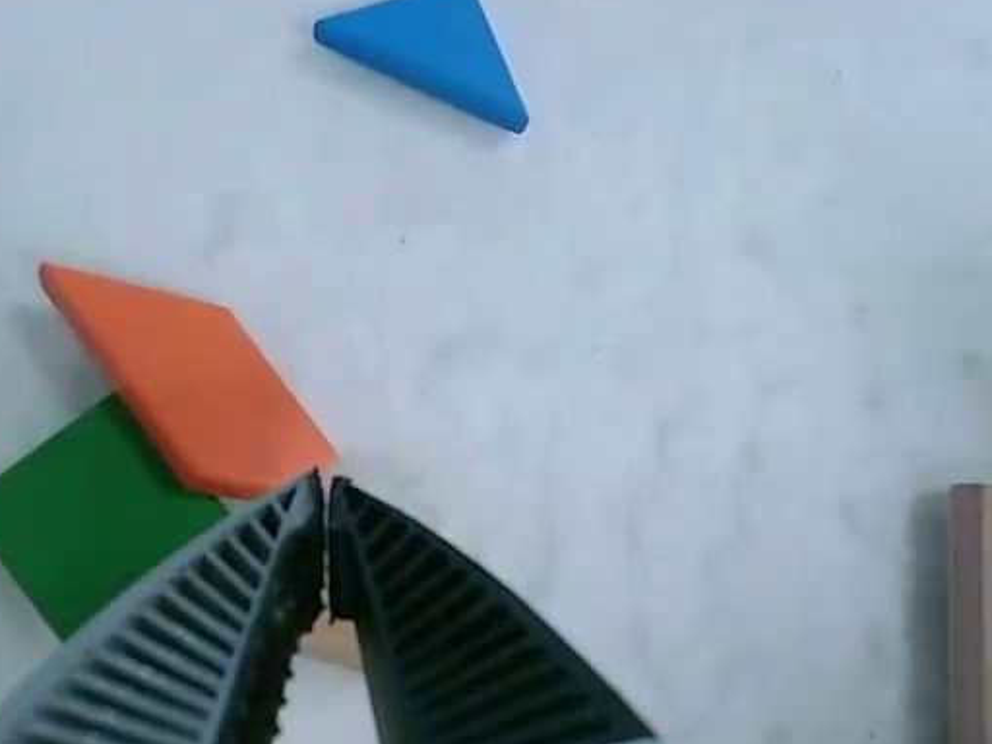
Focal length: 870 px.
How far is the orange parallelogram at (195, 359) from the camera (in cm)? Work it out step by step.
Physical size ≈ 2.5 cm
Edges: (130, 408), (243, 325)
Size in the image = √((243 - 130)² + (408 - 325)²) = 140 px
Depth = focal length × physical size / size in the image = 870 × 2.5 / 140 = 15.5 cm
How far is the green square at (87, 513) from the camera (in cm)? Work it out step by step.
Physical size ≈ 3.1 cm
Edges: (10, 573), (161, 458)
Size in the image = √((161 - 10)² + (573 - 458)²) = 190 px
Depth = focal length × physical size / size in the image = 870 × 3.1 / 190 = 14.2 cm
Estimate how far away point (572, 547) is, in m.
0.17
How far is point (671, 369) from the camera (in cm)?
17.4
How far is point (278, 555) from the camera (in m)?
0.11
